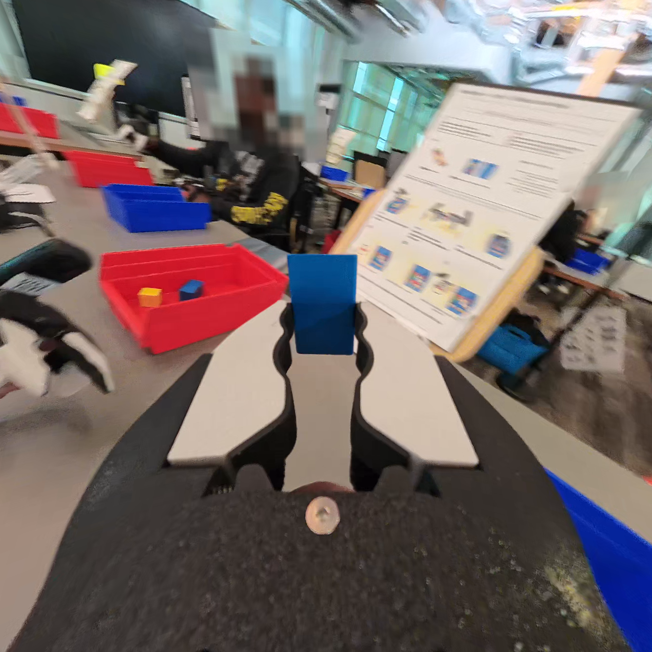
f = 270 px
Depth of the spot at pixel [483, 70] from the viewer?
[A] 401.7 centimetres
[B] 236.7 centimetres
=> [A]
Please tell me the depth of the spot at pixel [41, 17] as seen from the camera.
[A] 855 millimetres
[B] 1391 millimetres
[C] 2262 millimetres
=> [C]
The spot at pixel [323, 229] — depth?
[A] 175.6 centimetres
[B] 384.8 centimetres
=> [B]
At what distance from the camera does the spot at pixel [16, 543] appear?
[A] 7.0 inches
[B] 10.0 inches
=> [B]
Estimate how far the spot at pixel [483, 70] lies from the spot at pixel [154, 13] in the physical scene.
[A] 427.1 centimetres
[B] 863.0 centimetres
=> [A]
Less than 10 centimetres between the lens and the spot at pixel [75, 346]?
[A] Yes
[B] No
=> [B]
